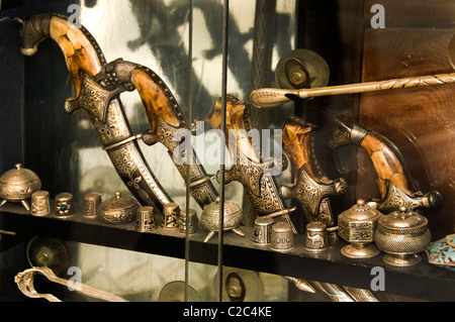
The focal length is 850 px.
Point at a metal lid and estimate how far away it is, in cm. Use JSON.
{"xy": [403, 222], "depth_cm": 81.0}
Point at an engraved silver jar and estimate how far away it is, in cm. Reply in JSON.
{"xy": [359, 230], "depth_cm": 83.8}
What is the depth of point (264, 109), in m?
0.853
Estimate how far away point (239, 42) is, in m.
0.810
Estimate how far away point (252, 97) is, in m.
0.849
